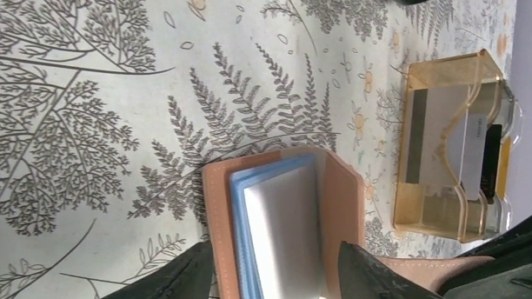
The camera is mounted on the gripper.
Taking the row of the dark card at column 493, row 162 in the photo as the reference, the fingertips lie below it.
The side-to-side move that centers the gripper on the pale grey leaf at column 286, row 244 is 0.4 cm right.
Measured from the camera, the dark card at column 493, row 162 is 42.9 cm away.
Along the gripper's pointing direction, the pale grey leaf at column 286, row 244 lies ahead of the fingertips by 3.1 cm.
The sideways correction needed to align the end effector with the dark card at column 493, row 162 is 24.5 cm right.
